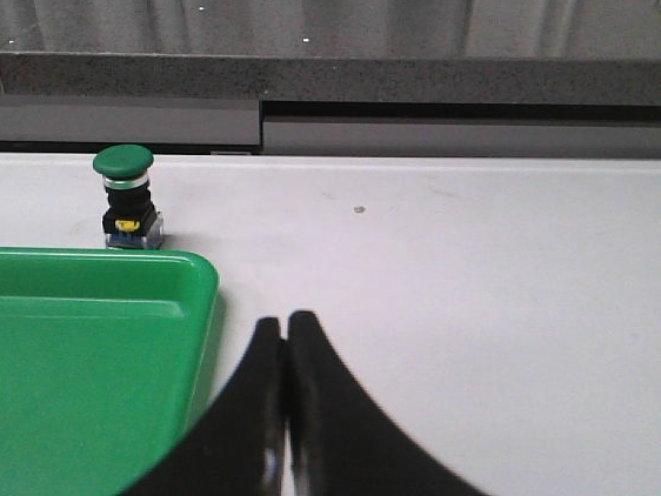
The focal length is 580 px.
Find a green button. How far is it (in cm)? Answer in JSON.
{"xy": [118, 161], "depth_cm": 37.3}
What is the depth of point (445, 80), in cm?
49.4
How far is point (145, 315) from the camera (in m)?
0.361
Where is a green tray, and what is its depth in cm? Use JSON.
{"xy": [55, 357], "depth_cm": 33.0}
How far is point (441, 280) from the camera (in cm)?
39.1
